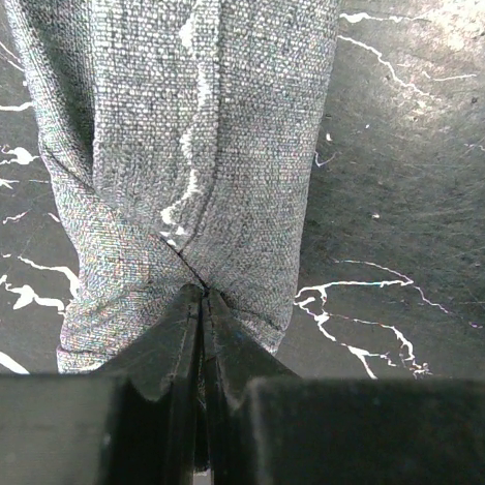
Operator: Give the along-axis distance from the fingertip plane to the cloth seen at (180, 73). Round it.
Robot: 2 cm ahead.
